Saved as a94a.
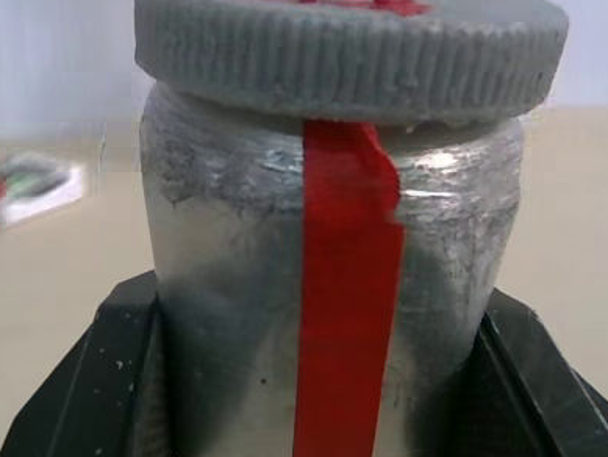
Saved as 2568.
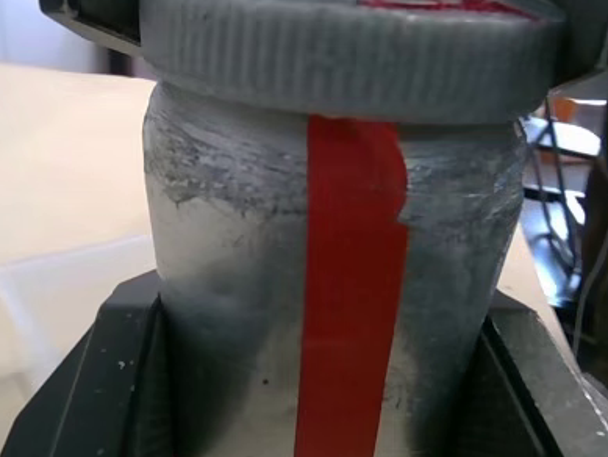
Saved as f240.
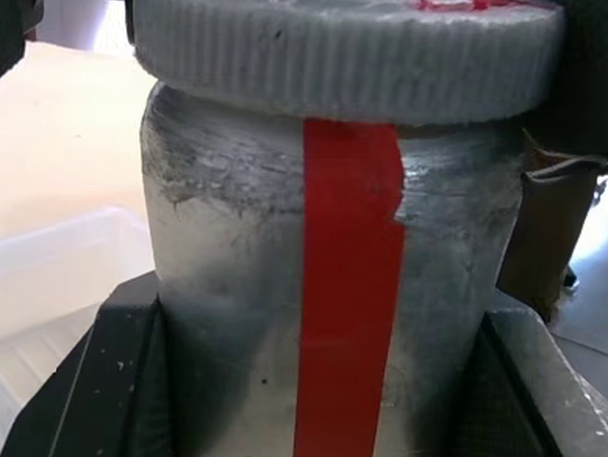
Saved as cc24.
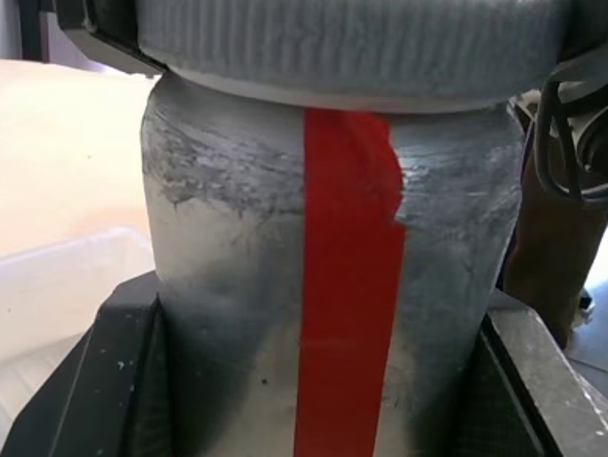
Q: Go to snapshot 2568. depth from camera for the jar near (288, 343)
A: ~66 millimeters
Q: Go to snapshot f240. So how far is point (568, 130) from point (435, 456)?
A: ~44 millimeters
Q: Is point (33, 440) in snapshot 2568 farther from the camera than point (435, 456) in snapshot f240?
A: nope
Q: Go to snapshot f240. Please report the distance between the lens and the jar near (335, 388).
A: ~68 millimeters
